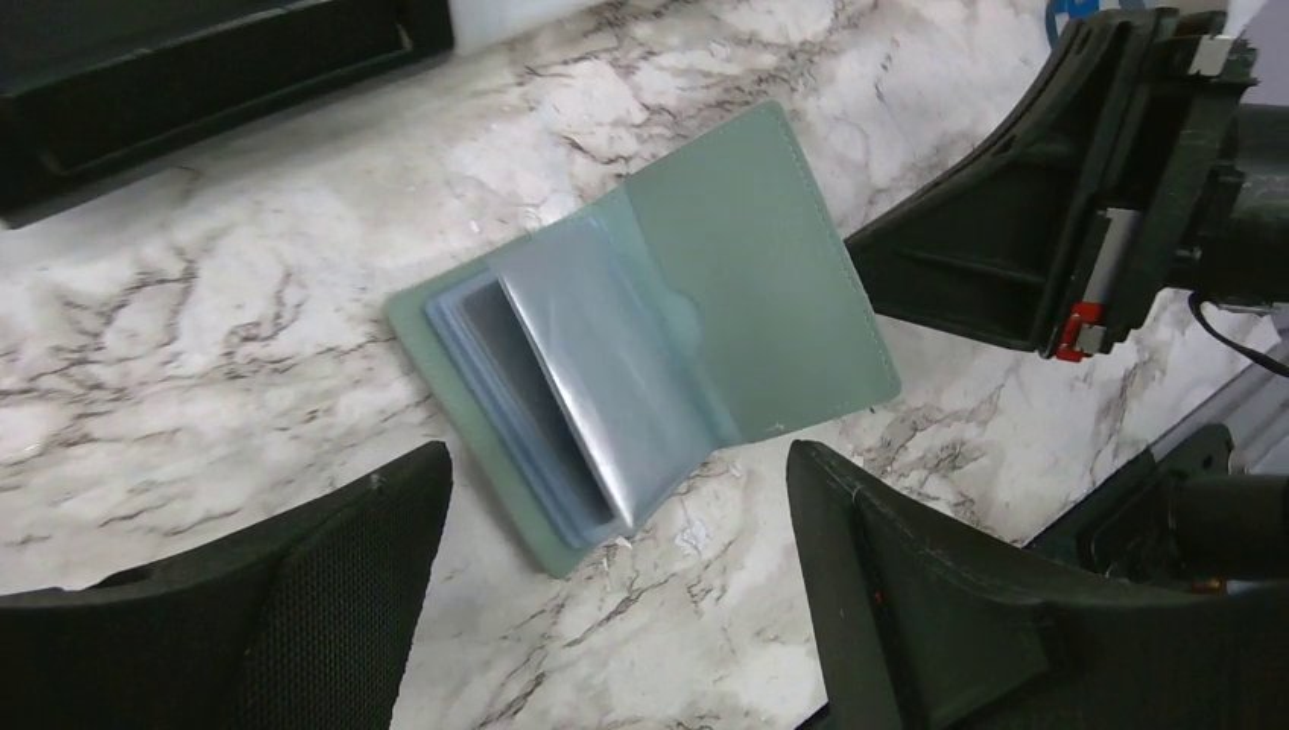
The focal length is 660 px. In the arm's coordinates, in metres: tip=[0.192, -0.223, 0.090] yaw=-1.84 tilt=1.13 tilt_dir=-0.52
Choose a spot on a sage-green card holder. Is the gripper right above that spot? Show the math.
Sage-green card holder: pixel (686, 312)
Spot straight below the gripper: (523, 467)
Offset right in the image ≈ 0.046 m
Offset up in the image ≈ 0.051 m
Image right, in the arm's axes = (cos(yaw), sin(yaw)) = (cos(-1.84), sin(-1.84)) = (-0.266, -0.964)
Image up, in the arm's axes = (-sin(yaw), cos(yaw)) = (0.964, -0.266)
Move = offset right × image right + offset up × image up = 0.046 × (-0.266, -0.964) + 0.051 × (0.964, -0.266) = (0.037, -0.058) m
New position = tip + move = (0.192, -0.223) + (0.037, -0.058) = (0.229, -0.281) m
Length of the move = √(0.037² + (-0.058)²) = 0.069 m
Lined up (within 0.02 m)? 0.069 ≥ 0.02, so no
